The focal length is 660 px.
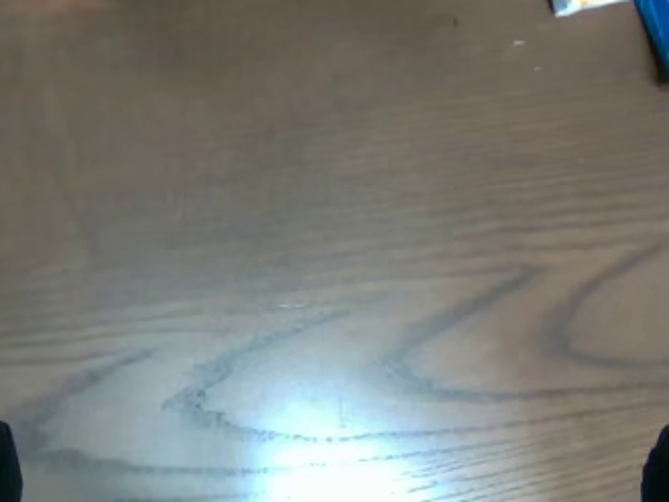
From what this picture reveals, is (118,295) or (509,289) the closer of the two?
(118,295)

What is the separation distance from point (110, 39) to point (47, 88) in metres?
0.041

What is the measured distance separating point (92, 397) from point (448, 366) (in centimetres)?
19.5

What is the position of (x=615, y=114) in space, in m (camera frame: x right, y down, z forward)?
(0.165, -0.080, 0.386)

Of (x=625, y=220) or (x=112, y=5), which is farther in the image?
(x=625, y=220)

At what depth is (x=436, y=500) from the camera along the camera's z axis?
385 mm

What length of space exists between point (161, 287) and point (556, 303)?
22.5 cm

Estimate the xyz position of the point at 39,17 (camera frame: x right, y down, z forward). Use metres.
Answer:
(-0.151, -0.119, 0.330)

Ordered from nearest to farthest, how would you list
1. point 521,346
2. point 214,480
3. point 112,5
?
point 112,5 → point 214,480 → point 521,346

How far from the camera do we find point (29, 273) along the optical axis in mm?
338

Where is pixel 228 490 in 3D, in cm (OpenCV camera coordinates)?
(-5.8, 13.1, 36.4)

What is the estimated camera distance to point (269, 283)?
14.15 inches

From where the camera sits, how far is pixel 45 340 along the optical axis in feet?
1.123

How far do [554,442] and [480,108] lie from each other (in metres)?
0.200

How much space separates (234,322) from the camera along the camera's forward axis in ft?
1.174

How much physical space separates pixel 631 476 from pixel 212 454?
251 millimetres

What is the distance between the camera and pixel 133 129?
0.342m

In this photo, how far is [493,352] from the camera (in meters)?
0.384

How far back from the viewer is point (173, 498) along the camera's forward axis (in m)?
0.359

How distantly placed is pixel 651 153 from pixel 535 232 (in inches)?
3.43

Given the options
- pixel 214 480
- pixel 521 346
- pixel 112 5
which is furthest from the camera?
pixel 521 346

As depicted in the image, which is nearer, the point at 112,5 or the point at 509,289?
the point at 112,5

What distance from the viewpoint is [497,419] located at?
388 millimetres
